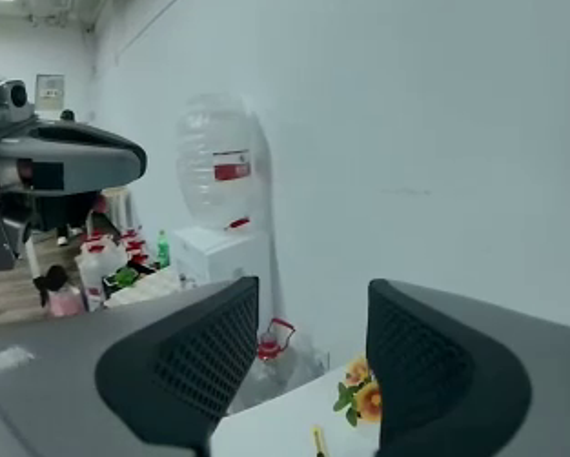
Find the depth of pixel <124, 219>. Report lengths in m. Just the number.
2.596
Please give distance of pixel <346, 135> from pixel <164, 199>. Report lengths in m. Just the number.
1.540
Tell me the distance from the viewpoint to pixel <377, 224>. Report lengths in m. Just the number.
0.772
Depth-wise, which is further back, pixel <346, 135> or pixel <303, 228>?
pixel <303, 228>
